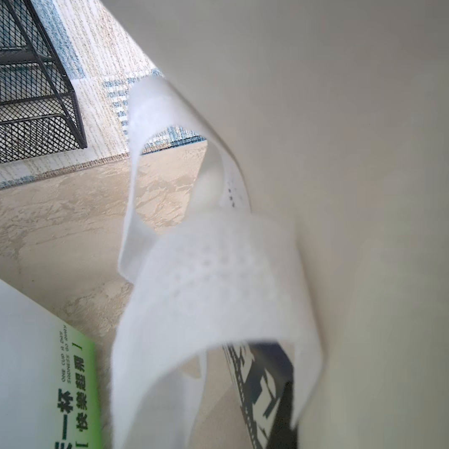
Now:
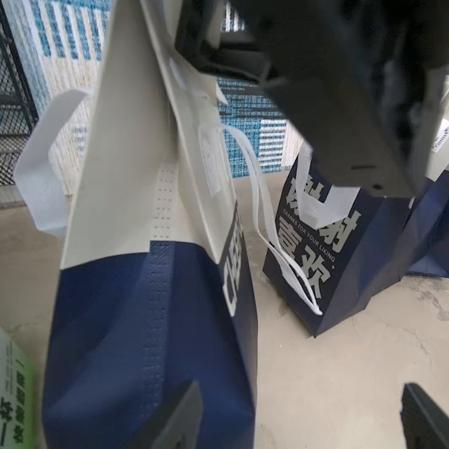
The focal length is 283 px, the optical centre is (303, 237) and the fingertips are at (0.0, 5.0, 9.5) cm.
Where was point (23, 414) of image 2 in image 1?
[85, 399]
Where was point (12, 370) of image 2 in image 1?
[69, 357]
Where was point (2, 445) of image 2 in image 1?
[64, 438]
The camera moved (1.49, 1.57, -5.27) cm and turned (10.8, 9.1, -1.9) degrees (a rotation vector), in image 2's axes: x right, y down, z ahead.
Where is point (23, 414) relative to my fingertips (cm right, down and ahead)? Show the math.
Same point in image 1: (85, 399)
Lens distortion: small
Without the rotation = (85, 399) rotated by (-10.8, -9.1, 1.9) degrees = (-52, 507)
Parallax in y = 507 - 414 = 93 px
Pixels from centre = 507 - 237 = 270 px
Depth = (focal length * move down - pixels from centre * move ahead) / parallax = (283 * 1.57 - 270 * (-5.27)) / 93 = (444.31 - (-1422.9)) / 93 = 1867.21 / 93 = 20.1 cm
Right of the camera ≈ -20.0 cm
Down from the camera ≈ 11.9 cm
Offset = (right, down, depth) - fingertips = (-20.0, 11.9, 20.1) - (0.0, 5.0, 9.5) = (-20.0, 6.9, 10.6) cm
Is that point where the fingertips would close? no
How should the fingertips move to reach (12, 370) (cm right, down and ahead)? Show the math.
Same point in image 1: (69, 357)
Lens distortion: small
Without the rotation = (69, 357) rotated by (-10.8, -9.1, 1.9) degrees = (-62, 445)
Parallax in y = 445 - 370 = 75 px
Pixels from centre = 445 - 237 = 208 px
Depth = (focal length * move down - pixels from centre * move ahead) / parallax = (283 * 1.57 - 208 * (-5.27)) / 75 = (444.31 - (-1096.16)) / 75 = 1540.47 / 75 = 20.5 cm
Right of the camera ≈ -21.2 cm
Down from the camera ≈ 9.1 cm
Offset = (right, down, depth) - fingertips = (-21.2, 9.1, 20.5) - (0.0, 5.0, 9.5) = (-21.2, 4.1, 11.0) cm
Is that point where the fingertips would close? no
